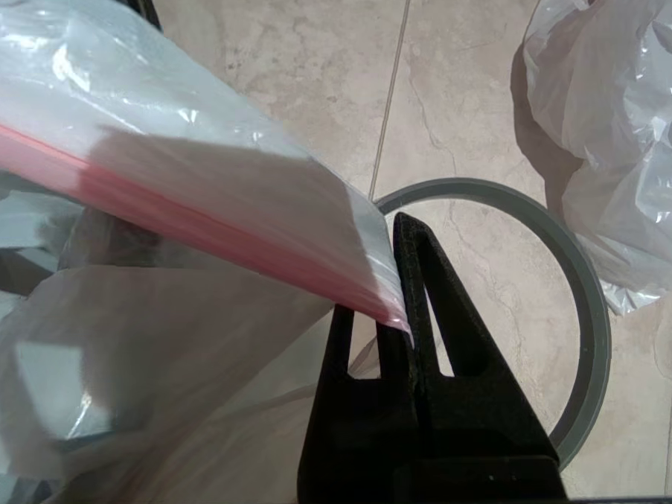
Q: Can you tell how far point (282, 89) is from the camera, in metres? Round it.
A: Close to 0.37 m.
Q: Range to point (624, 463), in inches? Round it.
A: That's 15 in.
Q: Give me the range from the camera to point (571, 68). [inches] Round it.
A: Point (571, 68) sits about 13 in away.
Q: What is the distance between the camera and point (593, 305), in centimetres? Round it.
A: Roughly 39 cm from the viewpoint.
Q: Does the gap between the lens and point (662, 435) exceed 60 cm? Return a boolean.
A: false
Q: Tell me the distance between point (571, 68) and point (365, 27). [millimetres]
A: It's about 161 mm.
